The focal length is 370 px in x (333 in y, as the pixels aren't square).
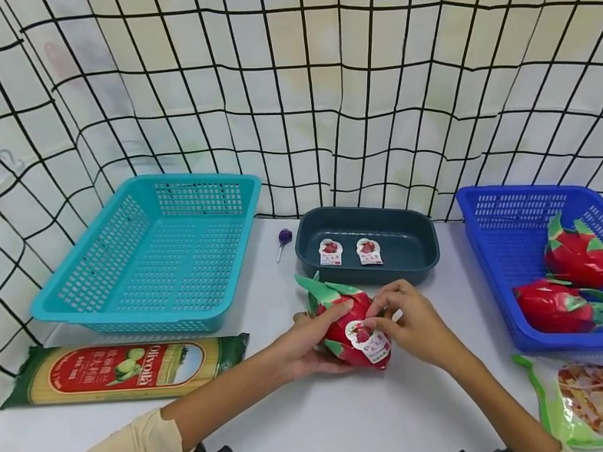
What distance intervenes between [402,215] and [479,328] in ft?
0.852

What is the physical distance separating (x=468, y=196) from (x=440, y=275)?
16.9cm

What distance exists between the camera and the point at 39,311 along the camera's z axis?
51.7 cm

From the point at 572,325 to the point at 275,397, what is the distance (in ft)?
1.358

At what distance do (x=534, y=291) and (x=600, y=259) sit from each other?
0.144 metres

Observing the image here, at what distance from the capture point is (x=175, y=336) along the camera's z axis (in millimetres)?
586

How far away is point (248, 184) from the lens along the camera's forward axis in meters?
0.731

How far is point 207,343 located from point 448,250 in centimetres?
45.5

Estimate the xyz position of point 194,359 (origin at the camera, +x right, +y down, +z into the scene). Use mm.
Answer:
(-144, 201, 532)

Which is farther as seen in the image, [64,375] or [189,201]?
[189,201]

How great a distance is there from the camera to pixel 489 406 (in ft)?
1.246

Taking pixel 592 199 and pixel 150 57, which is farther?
pixel 592 199

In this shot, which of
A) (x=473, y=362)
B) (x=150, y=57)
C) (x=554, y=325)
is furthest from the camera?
(x=150, y=57)

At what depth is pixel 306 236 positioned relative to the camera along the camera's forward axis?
695mm

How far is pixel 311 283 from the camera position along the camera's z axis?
0.576 metres

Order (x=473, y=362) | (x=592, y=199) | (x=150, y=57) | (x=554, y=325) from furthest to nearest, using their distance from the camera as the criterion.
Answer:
(x=592, y=199), (x=150, y=57), (x=554, y=325), (x=473, y=362)

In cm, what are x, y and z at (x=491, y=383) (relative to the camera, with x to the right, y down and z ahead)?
(19.7, 18.2, 38.2)

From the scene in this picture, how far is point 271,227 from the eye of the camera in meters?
0.749

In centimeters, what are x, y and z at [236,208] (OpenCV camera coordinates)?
(-13.0, -4.0, 77.4)

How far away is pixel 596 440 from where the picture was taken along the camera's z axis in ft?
1.385

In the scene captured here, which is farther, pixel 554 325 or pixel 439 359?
pixel 554 325

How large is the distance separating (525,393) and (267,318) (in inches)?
14.98

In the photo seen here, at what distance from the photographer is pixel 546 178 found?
0.663 meters
